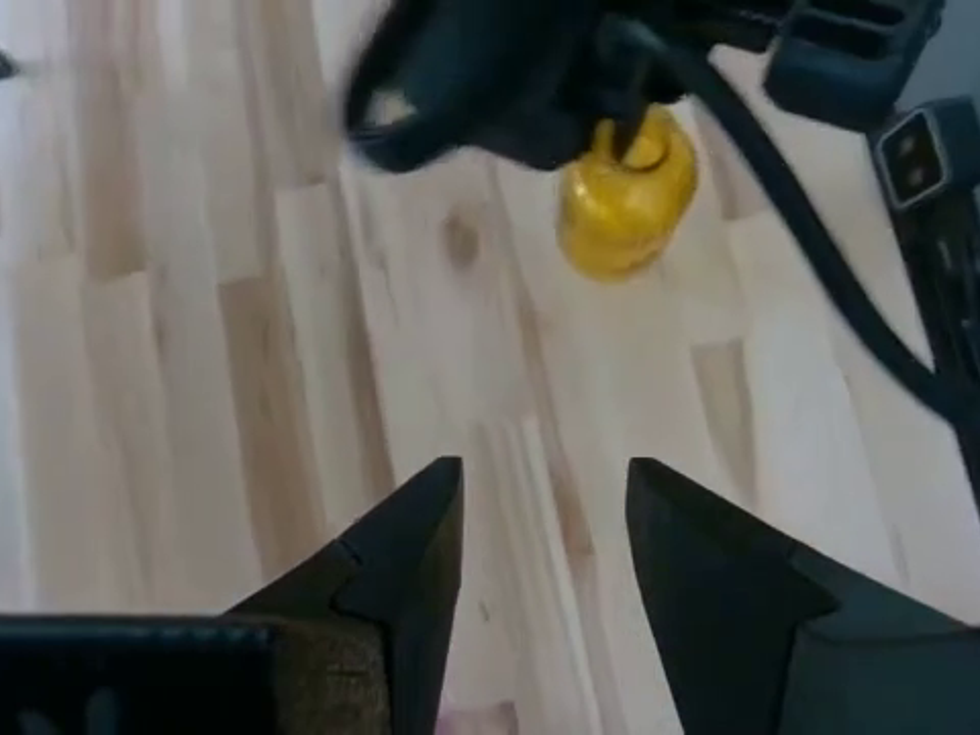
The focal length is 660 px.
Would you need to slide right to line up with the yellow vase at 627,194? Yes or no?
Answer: yes
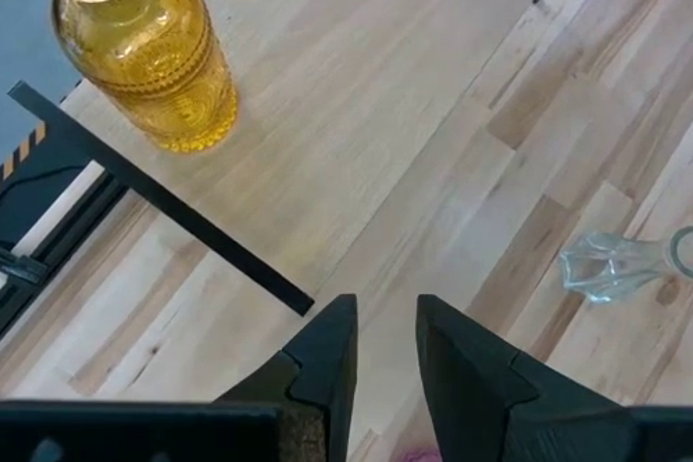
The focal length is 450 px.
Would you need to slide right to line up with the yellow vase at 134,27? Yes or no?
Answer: no
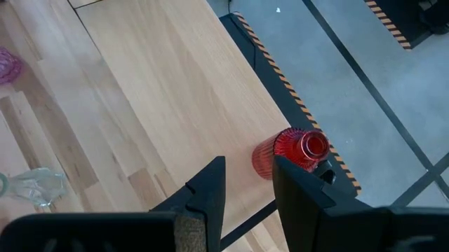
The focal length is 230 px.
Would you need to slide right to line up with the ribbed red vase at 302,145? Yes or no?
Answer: yes
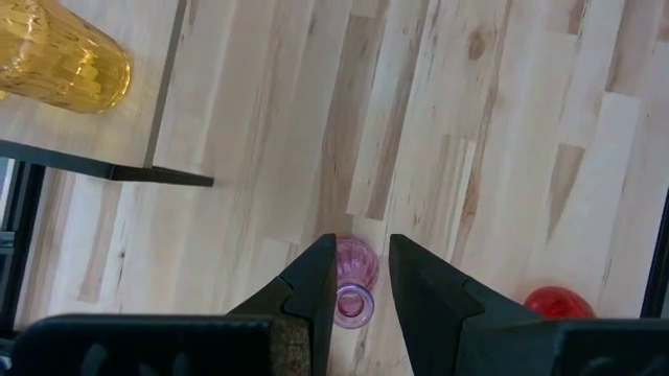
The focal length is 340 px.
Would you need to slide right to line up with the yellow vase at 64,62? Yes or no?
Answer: no
